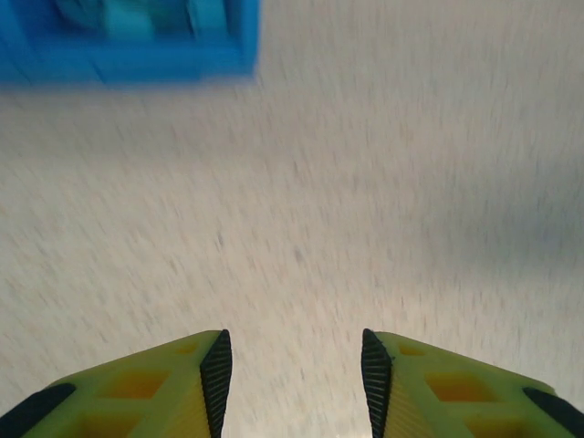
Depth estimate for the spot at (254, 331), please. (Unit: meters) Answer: 0.276m
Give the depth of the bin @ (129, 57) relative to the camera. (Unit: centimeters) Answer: 23.2cm
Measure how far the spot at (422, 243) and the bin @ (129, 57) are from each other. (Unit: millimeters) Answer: 273mm
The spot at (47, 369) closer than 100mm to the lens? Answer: no
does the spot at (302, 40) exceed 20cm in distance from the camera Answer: yes
